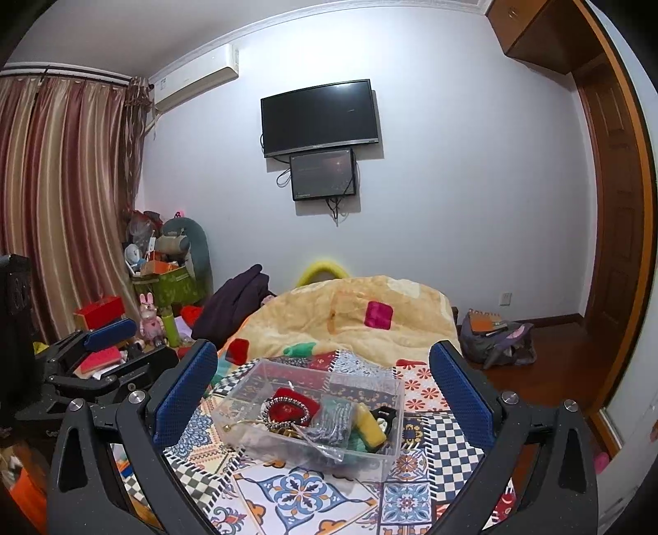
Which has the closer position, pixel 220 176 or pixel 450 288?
pixel 450 288

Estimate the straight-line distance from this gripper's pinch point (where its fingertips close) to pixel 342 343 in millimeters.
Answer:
579

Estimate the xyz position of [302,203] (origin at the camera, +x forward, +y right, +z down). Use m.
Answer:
(1.582, -0.121, -0.441)

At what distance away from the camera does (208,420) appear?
36.0 centimetres

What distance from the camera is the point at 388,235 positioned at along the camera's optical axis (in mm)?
1511

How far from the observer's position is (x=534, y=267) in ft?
4.268

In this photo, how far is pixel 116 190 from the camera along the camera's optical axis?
1506mm

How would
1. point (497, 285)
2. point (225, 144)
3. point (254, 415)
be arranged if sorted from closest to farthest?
1. point (254, 415)
2. point (497, 285)
3. point (225, 144)

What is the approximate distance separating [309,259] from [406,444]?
4.687 ft

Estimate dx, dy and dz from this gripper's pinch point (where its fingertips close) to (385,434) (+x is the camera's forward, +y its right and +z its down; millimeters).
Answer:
(175, 92, 196)

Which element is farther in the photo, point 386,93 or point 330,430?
point 386,93

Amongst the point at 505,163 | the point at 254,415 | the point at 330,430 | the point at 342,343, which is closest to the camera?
the point at 330,430

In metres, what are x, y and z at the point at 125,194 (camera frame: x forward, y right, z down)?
(1.619, -1.678, -0.672)

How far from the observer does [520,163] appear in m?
1.151

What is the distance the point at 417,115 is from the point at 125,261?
2300 millimetres

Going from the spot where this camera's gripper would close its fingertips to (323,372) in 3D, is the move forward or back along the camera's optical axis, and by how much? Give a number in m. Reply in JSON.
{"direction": "forward", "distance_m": 0.275}

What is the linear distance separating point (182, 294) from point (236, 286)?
2.767 ft

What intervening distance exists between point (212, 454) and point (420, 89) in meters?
1.858

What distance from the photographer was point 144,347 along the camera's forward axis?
0.995 meters

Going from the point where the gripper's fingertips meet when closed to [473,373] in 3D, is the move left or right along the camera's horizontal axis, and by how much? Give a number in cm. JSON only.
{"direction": "right", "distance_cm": 6.0}

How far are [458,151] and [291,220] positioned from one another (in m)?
1.163

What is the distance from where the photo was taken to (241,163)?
1.594 m

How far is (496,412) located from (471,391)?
1.6 centimetres

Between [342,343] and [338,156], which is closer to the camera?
[342,343]

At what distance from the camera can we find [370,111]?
124.8cm

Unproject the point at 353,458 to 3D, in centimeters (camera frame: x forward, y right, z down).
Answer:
(24.0, 3.8, 21.7)

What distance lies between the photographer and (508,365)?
110.6cm
